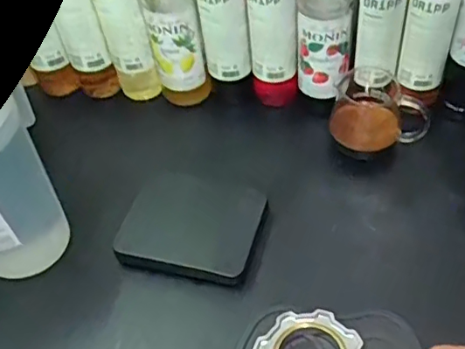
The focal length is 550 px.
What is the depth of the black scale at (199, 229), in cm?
65.7
